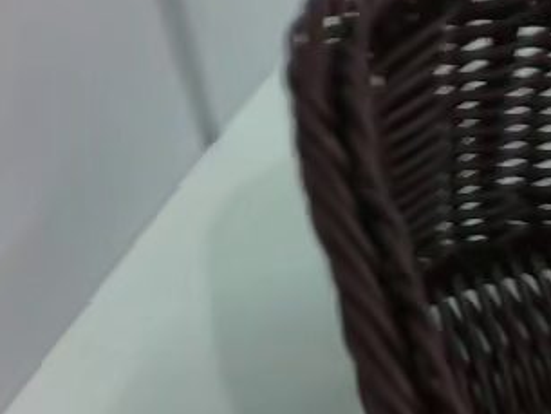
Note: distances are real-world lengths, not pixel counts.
[request] How far would I have to move to get from the spot at pixel 293,378 to the spot at pixel 199,208 in a straight line? Say it as you would aloud.
[reply] Eight centimetres
[request] Which of the spot at pixel 242,159 and the spot at pixel 6,188 is the camera farther from?
[reply] The spot at pixel 242,159
[request] What's the distance to the spot at pixel 223,232 from the camera position? Say it as you would aloud.
[reply] Forty centimetres
[request] Along the viewing direction, how far away is the spot at pixel 199,208? Say it as you would aloud.
[reply] Forty-one centimetres
[request] Depth estimate for the spot at pixel 293,378, please. Say it as you would aloud.
[reply] Thirty-seven centimetres
